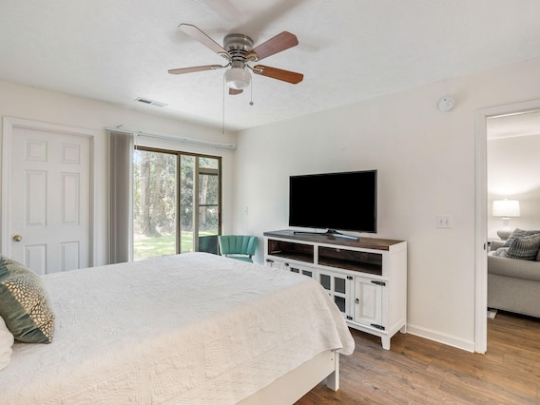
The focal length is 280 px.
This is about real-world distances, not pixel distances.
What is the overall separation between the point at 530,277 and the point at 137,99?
4.76 metres

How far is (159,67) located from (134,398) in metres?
2.37

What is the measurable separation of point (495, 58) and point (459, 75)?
31 centimetres

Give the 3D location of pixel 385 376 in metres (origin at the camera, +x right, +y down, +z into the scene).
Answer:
(0.88, 1.33, 2.19)

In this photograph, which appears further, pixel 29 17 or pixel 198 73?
pixel 198 73

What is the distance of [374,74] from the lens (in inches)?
101

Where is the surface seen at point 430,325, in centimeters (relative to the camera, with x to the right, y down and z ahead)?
(156, 120, 280)

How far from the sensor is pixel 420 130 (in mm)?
2873

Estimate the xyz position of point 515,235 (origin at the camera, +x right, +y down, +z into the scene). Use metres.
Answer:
(3.35, 0.45, 3.95)

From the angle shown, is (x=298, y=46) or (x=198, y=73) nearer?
(x=298, y=46)

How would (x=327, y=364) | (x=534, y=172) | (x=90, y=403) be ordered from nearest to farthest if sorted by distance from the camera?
(x=90, y=403) → (x=327, y=364) → (x=534, y=172)

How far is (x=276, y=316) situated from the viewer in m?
1.67

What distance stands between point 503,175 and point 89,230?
6.73 metres

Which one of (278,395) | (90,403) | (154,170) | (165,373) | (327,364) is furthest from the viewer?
(154,170)

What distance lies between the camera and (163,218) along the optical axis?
3935 millimetres

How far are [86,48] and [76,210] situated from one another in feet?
6.06

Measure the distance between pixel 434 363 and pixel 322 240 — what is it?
4.58 feet

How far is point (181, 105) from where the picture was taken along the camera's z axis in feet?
11.0

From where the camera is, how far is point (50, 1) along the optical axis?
1609 mm

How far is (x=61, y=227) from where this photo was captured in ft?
10.1

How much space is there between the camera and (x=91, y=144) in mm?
3263

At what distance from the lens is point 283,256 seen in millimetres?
3434

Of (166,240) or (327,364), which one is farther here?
(166,240)
